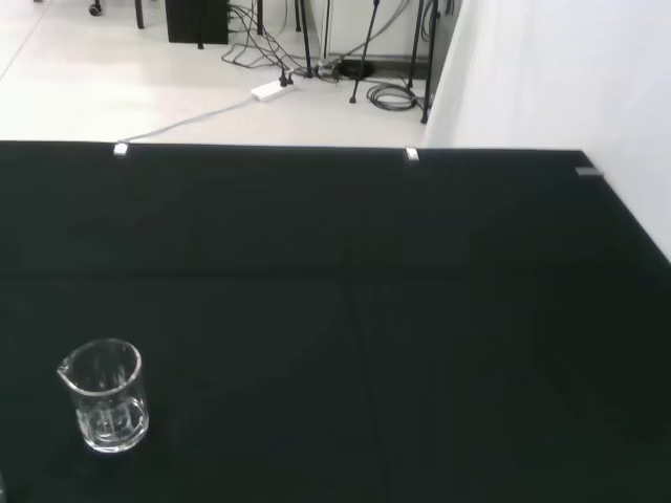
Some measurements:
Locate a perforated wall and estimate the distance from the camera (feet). I can't find the perforated wall in this picture.
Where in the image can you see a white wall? (556, 72)
